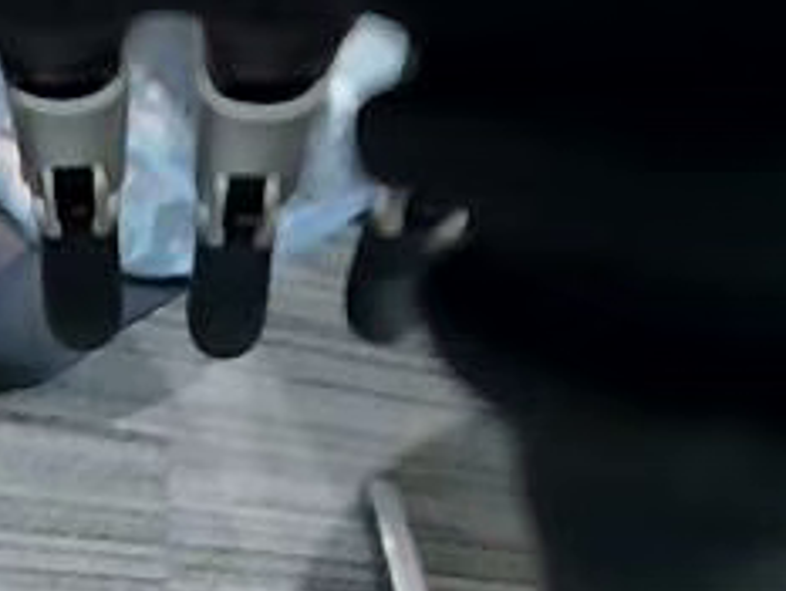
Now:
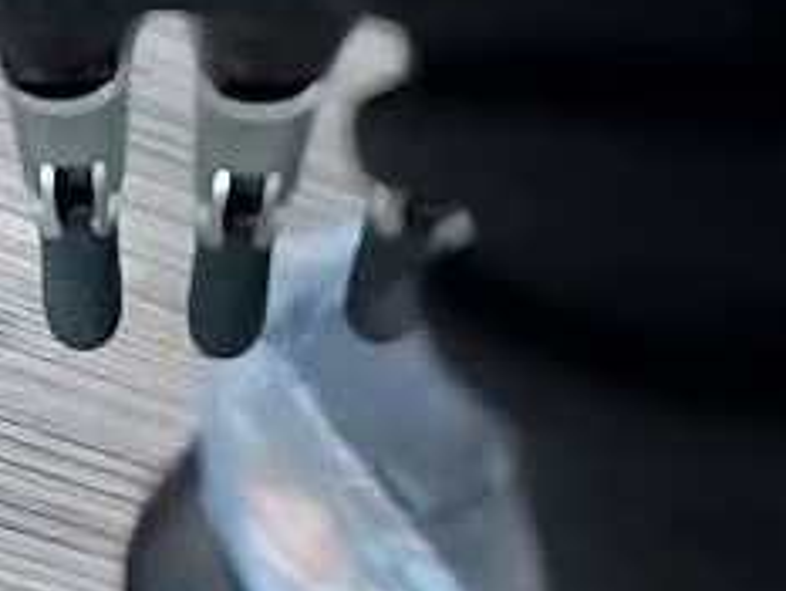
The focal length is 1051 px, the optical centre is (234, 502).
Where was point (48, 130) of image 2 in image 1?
on the gripper
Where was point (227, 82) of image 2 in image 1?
on the gripper
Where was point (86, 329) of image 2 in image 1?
on the gripper
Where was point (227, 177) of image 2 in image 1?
on the gripper
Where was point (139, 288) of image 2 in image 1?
out of view
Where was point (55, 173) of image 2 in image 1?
on the gripper
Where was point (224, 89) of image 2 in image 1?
on the gripper
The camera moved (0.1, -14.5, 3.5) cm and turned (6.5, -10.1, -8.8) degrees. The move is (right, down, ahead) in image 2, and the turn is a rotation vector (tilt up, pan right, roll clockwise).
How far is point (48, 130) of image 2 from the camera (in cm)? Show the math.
Same point in image 1: it moves with the camera, so can't triangulate
Estimated depth ≈ 14.5 cm
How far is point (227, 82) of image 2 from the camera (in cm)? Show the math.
Same point in image 1: it moves with the camera, so can't triangulate
Estimated depth ≈ 12.8 cm
